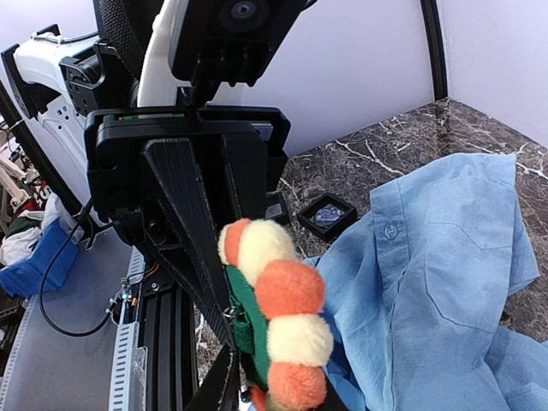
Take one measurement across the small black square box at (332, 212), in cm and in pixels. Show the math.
Real size ≈ 7.3 cm
Edges: (310, 230), (346, 202)
Size in pixels = √((346 - 310)² + (230 - 202)²) = 46 px
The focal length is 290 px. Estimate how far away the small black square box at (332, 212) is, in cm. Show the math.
Distance from the camera = focal length × real size / size in pixels = 290 × 7.3 / 46 = 46.0 cm
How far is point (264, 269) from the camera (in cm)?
6.6
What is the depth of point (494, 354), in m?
0.205
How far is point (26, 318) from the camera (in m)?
0.521
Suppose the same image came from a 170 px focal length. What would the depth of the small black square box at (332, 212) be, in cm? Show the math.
Distance from the camera = focal length × real size / size in pixels = 170 × 7.3 / 46 = 27.0 cm
